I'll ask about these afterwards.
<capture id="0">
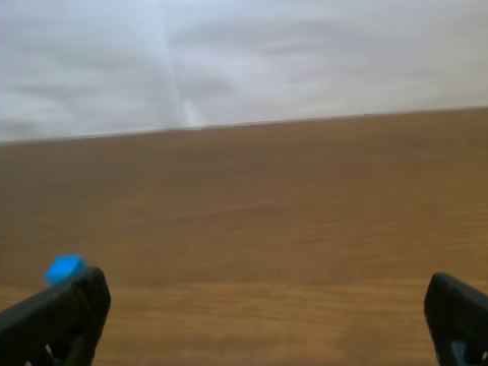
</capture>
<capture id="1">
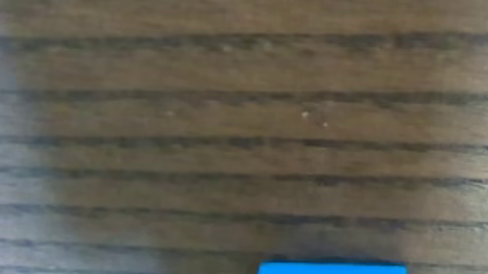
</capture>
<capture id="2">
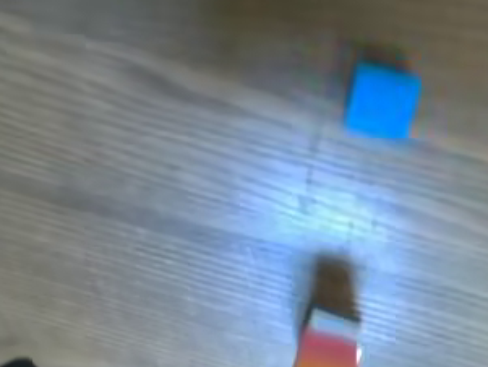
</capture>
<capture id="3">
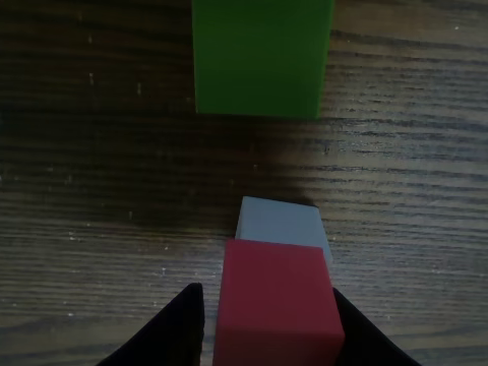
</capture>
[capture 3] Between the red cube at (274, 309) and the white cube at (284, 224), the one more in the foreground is the red cube.
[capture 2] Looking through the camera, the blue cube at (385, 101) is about 212 millimeters away.
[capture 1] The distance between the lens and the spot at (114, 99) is 86 millimeters.
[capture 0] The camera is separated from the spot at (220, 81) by 611 millimeters.
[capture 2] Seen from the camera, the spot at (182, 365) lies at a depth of 282 millimeters.
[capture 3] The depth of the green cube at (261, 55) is 62 millimeters.
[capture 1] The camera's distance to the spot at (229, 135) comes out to 85 millimeters.
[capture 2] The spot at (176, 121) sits 255 millimeters from the camera.
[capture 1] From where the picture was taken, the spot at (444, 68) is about 74 millimeters away.
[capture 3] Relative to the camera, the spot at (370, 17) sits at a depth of 83 millimeters.
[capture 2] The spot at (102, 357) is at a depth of 290 millimeters.
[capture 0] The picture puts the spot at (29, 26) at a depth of 601 millimeters.
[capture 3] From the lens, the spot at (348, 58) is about 88 millimeters away.
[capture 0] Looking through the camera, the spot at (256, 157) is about 540 millimeters away.
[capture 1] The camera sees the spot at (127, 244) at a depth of 98 millimeters.
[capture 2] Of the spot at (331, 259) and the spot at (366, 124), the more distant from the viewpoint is the spot at (331, 259).
